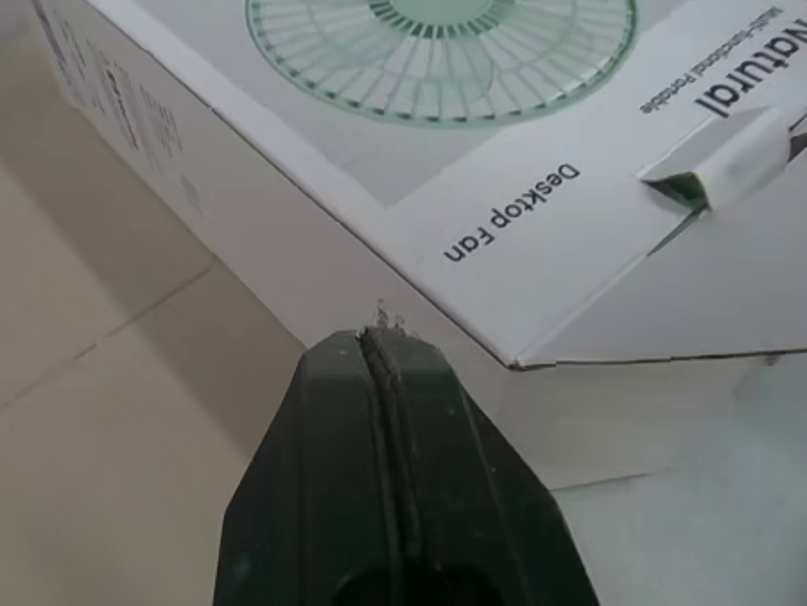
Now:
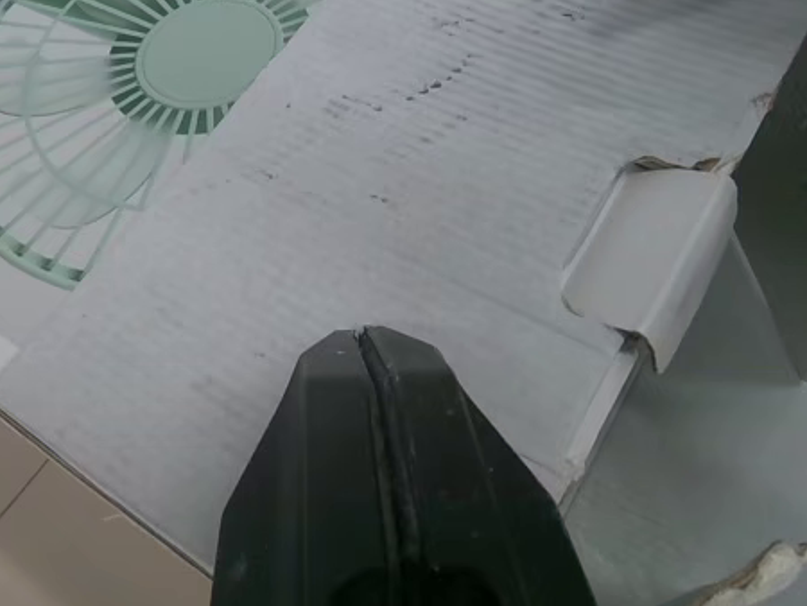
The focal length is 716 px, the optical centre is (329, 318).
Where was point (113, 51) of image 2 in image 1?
out of view
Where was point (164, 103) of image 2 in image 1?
[404, 16]
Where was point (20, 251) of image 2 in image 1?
[294, 74]
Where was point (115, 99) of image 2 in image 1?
[371, 6]
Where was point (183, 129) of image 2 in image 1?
[415, 33]
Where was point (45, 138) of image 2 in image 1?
[319, 17]
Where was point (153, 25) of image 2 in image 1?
out of view
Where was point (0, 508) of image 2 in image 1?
[154, 298]
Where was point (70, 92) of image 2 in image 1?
out of view
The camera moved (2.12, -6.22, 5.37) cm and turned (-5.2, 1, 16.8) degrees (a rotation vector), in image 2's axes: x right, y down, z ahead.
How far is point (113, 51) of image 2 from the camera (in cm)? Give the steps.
Match in image 1: out of view, so can't triangulate
Depth: about 14.3 cm
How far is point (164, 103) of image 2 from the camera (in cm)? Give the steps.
Match in image 1: (404, 16)
Lens distortion: small
Without the rotation = (404, 16) rotated by (5.2, -1, -16.8) degrees = (290, -70)
Disparity in y = -70 - 103 = -173 px
Pixels from centre = -70 - 318 = -388 px
Depth = (focal length * move down - pixels from centre * move ahead) / disparity = (716 * (-6.22) - (-388) * 5.37) / (-173) = (-4453.52 - (-2083.56)) / (-173) = -2369.96 / (-173) = 13.7 cm
